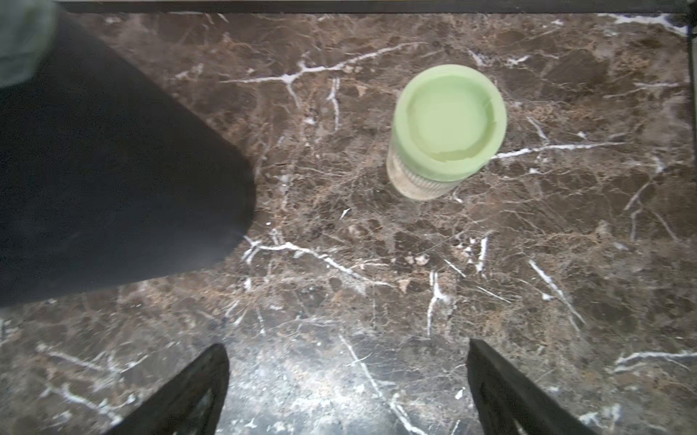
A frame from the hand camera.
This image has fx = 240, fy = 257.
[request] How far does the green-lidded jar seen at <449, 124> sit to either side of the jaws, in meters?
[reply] 0.074 meters to the right
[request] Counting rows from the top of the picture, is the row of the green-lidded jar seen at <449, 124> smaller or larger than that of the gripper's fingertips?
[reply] smaller
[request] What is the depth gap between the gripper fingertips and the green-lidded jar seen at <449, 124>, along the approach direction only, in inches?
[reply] approximately 5.1 inches
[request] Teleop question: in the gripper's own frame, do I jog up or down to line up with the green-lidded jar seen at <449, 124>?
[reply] up
